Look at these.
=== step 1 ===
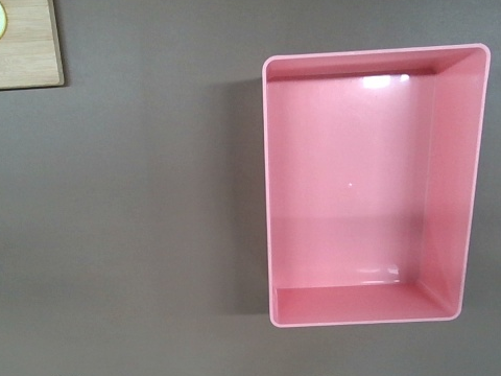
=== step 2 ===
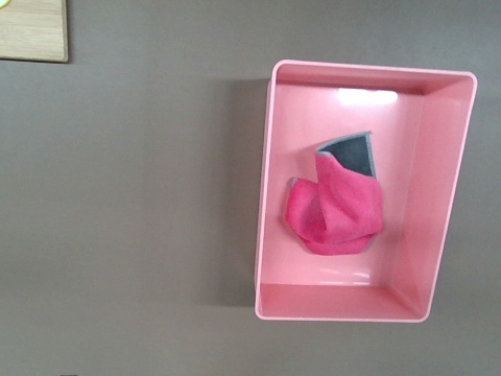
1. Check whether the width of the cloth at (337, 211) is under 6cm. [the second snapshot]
No.
